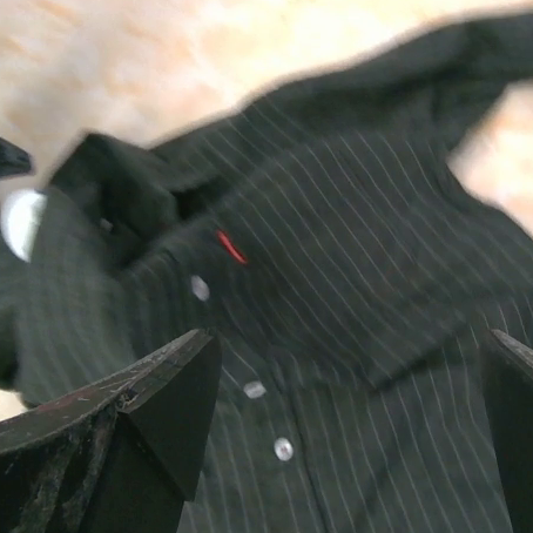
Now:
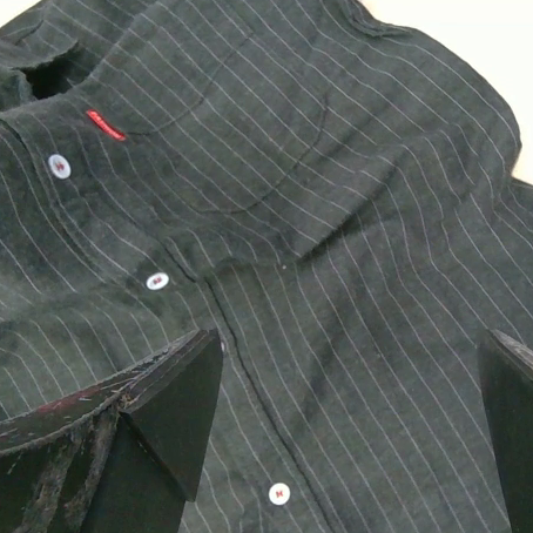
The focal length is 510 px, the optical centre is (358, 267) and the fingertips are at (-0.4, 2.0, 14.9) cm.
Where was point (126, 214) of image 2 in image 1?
[240, 330]
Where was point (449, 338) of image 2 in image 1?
[492, 478]
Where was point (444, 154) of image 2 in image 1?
[509, 318]
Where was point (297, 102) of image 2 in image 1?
[391, 252]
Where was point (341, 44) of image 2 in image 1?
[435, 210]
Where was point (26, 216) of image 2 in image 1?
[172, 330]
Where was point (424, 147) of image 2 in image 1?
[493, 308]
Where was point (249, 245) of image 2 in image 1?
[333, 370]
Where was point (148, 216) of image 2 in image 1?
[256, 333]
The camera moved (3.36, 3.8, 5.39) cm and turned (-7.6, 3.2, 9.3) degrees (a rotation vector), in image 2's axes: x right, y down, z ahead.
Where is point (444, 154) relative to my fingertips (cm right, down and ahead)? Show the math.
In image 1: (509, 318)
Lens distortion: small
Without the rotation = (509, 318) rotated by (7.6, -3.2, -9.3) degrees = (479, 228)
Parallax in y = 228 − 154 = 74 px
Pixels from centre = 228 − 267 = -39 px
Depth = (focal length × move down − pixels from centre × move ahead) ÷ parallax = (510 × 3.8 − (-39) × 5.39) ÷ 74 = (1938 − (-210.21)) ÷ 74 = 2148.21 ÷ 74 = 29.0 cm
Right of the camera = (x − centre x) × depth ÷ focal length = (444 − 358) × 29.0 ÷ 510 = 4.9 cm
Down from the camera = (y − centre y) × depth ÷ focal length = (154 − 267) × 29.0 ÷ 510 = -6.4 cm
From the fingertips = (right, down, depth) − fingertips = (4.9, -6.4, 29.0) − (-0.4, 2.0, 14.9) = (5.3, -8.4, 14.1) cm
Between the fingers? no
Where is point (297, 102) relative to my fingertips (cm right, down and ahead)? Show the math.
In image 1: (391, 252)
Lens distortion: small
Without the rotation = (391, 252) rotated by (7.6, -3.2, -9.3) degrees = (354, 181)
Parallax in y = 181 − 102 = 79 px
Pixels from centre = 181 − 267 = -86 px
Depth = (focal length × move down − pixels from centre × move ahead) ÷ parallax = (510 × 3.8 − (-86) × 5.39) ÷ 79 = (1938 − (-463.54)) ÷ 79 = 2401.54 ÷ 79 = 30.4 cm
Right of the camera = (x − centre x) × depth ÷ focal length = (297 − 358) × 30.4 ÷ 510 = -3.6 cm
Down from the camera = (y − centre y) × depth ÷ focal length = (102 − 267) × 30.4 ÷ 510 = -9.8 cm
From the fingertips = (right, down, depth) − fingertips = (-3.6, -9.8, 30.4) − (-0.4, 2.0, 14.9) = (-3.2, -11.8, 15.5) cm
Between the fingers? no
